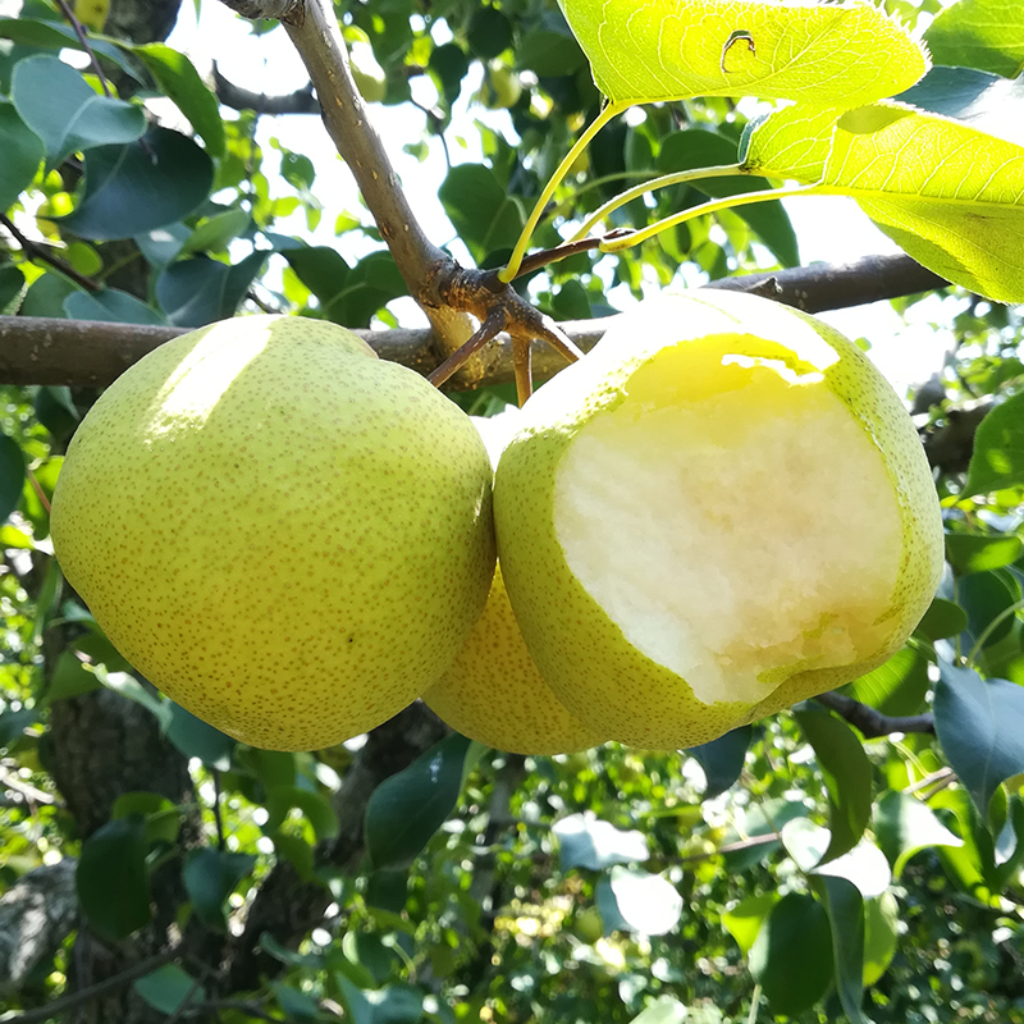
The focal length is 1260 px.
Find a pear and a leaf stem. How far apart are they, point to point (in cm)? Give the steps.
Pear: at (713, 519), depth ≈ 23.7 cm
Leaf stem: at (711, 210), depth ≈ 23.7 cm
Difference in the image plane ≈ 5.8 cm
Depth difference = 23.7 − 23.7 = 0.0 cm
Total distance = √(difference in the image plane² + depth difference²) = √(5.8² + 0.0²) = 5.8 cm
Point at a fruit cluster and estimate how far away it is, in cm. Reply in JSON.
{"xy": [590, 516], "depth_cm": 22.9}
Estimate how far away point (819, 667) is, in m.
0.24
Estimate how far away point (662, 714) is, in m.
0.23
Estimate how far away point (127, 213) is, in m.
0.34
